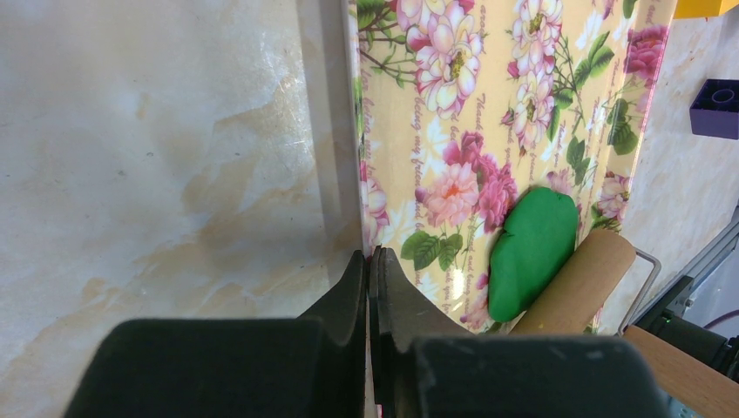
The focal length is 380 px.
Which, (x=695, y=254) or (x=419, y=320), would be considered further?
(x=695, y=254)

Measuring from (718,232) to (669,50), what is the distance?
1.376 feet

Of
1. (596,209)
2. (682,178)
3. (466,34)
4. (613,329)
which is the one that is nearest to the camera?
(466,34)

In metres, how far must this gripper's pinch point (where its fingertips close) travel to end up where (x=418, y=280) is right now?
0.04

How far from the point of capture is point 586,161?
0.23 m

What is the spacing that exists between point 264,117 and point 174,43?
3.0 cm

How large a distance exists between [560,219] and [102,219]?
0.22m

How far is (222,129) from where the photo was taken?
10.9 cm

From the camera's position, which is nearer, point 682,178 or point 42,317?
point 42,317

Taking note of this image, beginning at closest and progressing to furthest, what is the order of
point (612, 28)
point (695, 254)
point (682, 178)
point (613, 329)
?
point (612, 28), point (682, 178), point (613, 329), point (695, 254)

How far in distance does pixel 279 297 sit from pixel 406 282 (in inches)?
2.12

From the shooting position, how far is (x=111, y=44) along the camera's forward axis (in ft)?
0.29

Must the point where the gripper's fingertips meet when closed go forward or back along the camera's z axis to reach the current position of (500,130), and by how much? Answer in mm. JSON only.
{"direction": "forward", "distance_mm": 26}

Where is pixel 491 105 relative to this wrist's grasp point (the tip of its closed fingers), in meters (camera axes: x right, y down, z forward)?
(0.051, -0.065, 0.017)

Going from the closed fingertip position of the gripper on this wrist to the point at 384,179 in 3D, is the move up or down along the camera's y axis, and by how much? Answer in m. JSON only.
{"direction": "up", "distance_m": 0.031}

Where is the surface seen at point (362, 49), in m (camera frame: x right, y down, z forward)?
(-0.004, -0.053, 0.124)

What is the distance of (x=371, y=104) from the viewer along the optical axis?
132 mm

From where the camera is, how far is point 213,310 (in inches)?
4.93

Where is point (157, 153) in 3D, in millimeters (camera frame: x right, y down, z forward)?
(-59, -15, 101)

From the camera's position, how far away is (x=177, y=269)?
0.11 m

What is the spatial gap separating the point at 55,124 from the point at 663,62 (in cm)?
33.9

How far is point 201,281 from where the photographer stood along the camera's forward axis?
0.12m

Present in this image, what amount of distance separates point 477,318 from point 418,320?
0.476ft

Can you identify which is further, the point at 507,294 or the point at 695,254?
the point at 695,254

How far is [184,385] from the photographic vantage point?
3.0cm

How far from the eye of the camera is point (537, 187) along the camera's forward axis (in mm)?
206

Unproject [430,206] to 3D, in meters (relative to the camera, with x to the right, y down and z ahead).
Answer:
(0.024, -0.001, 0.164)
